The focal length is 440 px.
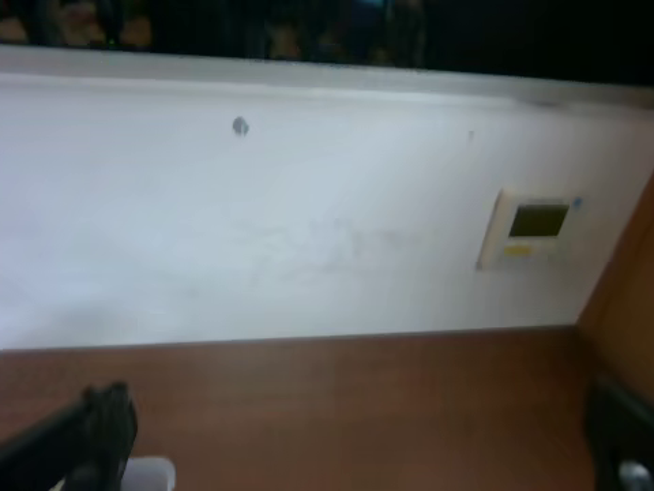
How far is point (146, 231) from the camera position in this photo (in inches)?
22.33

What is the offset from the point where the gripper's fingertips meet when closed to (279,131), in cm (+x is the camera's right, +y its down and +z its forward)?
(-5.8, -16.7, 42.3)

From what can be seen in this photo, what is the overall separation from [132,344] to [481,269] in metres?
0.537

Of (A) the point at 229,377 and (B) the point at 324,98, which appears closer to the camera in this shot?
(B) the point at 324,98

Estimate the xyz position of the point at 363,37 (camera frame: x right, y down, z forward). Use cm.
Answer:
(4.3, -24.7, 52.2)

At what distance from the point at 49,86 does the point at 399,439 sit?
56.8 cm

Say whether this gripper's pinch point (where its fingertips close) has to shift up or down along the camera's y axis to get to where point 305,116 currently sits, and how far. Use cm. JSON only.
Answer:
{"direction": "up", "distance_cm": 18.3}

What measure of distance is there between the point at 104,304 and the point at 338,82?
43.2 centimetres

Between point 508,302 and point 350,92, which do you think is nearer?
point 350,92

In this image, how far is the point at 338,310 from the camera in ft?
2.238

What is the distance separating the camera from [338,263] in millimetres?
634

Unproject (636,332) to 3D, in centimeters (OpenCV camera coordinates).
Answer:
(47.6, 13.3, 65.1)

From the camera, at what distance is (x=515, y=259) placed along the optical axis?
66.8cm

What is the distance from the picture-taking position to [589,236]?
663 millimetres

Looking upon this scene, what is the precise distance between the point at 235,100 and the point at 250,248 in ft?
0.651

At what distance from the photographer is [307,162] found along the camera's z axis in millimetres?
543

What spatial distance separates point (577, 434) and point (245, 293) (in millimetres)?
499

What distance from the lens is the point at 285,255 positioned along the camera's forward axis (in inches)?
24.22

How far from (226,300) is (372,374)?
239 mm

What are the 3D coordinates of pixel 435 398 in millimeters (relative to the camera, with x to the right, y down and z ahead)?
(155, 218, 622)

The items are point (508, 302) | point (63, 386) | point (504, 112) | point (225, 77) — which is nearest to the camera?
point (225, 77)

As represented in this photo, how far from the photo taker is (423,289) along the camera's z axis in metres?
0.680

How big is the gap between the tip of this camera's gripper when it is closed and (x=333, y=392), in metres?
0.555

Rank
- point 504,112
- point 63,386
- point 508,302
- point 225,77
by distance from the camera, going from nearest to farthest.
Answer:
point 225,77, point 504,112, point 63,386, point 508,302

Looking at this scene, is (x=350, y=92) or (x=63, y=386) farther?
(x=63, y=386)

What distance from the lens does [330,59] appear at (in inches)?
20.92

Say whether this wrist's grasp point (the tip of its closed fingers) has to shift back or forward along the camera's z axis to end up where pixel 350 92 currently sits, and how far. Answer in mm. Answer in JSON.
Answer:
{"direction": "forward", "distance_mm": 407}
